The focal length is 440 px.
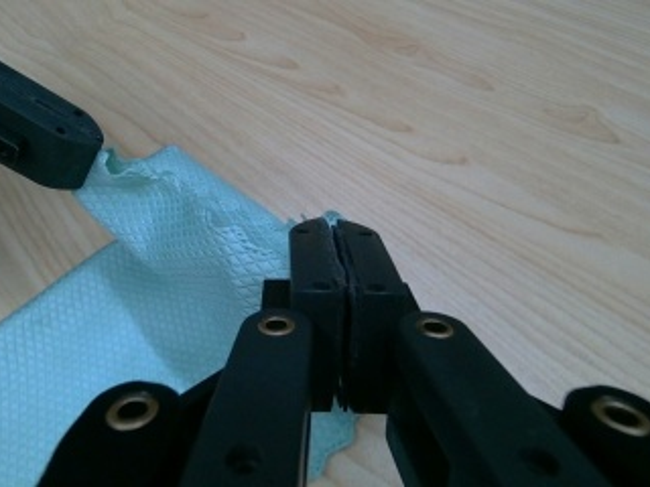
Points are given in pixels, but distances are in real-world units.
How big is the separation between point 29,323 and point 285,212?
0.11 m

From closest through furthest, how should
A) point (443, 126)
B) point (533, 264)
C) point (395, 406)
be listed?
point (395, 406), point (533, 264), point (443, 126)

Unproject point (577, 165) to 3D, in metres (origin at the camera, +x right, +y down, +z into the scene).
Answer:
(0.120, -0.037, 0.218)

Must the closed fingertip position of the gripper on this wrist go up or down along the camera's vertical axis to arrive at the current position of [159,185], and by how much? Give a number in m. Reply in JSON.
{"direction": "up", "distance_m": 0.026}

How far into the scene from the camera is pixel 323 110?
242mm

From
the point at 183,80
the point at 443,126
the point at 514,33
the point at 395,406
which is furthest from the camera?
the point at 514,33

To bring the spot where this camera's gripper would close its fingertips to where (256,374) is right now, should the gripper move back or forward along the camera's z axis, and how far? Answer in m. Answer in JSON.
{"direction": "back", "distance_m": 0.052}

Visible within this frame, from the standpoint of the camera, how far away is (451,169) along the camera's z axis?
216 millimetres

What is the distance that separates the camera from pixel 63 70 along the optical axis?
268mm

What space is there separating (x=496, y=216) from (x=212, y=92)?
0.17 meters

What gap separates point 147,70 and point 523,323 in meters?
0.25

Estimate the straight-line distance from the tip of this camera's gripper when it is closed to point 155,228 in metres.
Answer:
0.06

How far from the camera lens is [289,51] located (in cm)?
27.6

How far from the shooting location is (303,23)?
0.967 ft

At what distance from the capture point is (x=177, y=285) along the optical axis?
0.15m

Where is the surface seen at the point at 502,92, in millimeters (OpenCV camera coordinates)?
(98, -84, 251)

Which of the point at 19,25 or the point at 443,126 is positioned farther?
the point at 19,25

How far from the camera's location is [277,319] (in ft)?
0.24

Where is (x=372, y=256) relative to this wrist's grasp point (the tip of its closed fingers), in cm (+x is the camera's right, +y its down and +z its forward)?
(0.9, -0.4, -1.9)

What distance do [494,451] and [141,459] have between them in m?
0.04

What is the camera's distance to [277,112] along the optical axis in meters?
0.24

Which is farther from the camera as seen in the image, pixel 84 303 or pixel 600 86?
pixel 600 86

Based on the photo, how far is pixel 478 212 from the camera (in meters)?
0.20

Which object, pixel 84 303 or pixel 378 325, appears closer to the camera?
pixel 378 325

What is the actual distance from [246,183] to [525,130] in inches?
5.67

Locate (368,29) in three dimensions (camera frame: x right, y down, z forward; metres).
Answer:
(0.028, -0.140, 0.290)

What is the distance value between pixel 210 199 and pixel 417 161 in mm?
120
